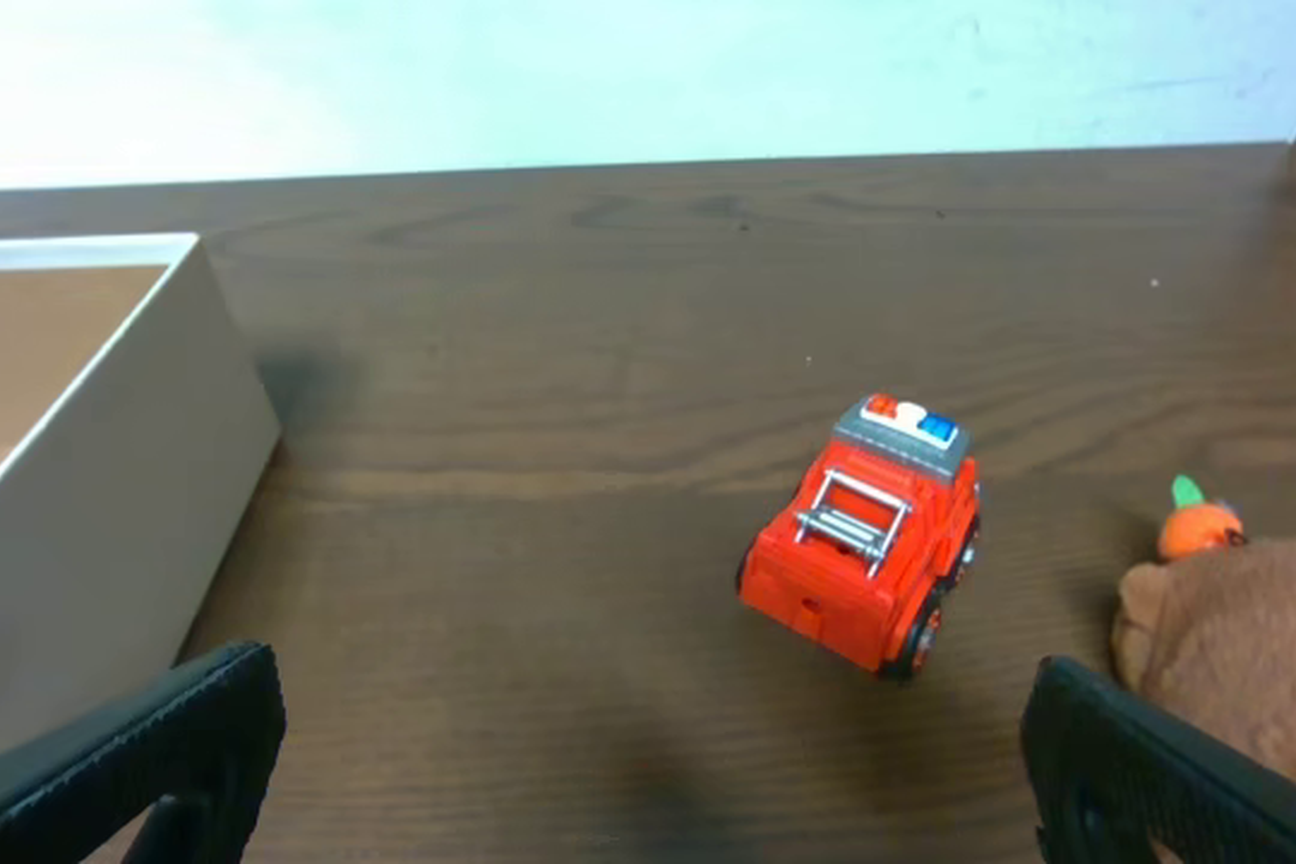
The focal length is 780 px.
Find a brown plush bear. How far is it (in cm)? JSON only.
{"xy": [1263, 632], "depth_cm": 19.0}
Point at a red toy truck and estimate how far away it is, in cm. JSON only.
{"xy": [858, 555], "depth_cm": 23.4}
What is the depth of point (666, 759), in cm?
24.0
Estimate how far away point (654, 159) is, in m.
0.59
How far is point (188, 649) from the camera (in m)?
0.28
